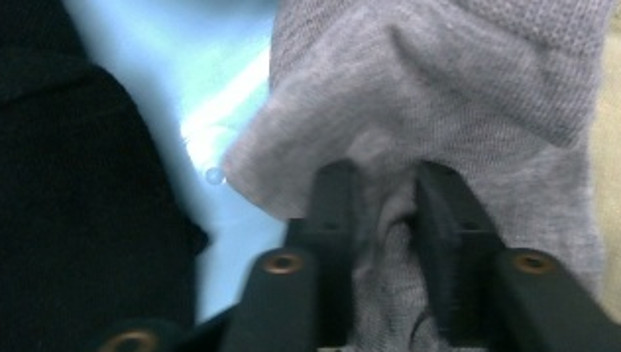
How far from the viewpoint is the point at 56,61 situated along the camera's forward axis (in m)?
0.097

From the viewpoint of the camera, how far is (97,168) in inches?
4.05

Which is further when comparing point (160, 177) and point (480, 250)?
point (160, 177)

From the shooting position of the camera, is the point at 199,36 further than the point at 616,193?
Yes

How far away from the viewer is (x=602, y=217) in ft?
0.268

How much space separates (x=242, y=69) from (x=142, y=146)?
0.031 m

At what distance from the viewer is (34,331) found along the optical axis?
0.376ft

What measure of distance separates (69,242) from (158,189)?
0.024 m

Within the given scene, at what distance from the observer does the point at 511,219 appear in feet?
0.284

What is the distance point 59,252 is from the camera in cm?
10.9

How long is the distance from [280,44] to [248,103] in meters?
0.018

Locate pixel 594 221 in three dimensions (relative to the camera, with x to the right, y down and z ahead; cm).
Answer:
(5.6, 0.9, 7.9)

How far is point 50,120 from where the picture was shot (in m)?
0.098

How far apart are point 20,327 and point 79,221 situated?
0.112ft

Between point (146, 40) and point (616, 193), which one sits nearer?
point (616, 193)

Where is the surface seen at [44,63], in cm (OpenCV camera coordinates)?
(-5.8, -2.4, 9.7)

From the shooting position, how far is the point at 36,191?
0.331ft
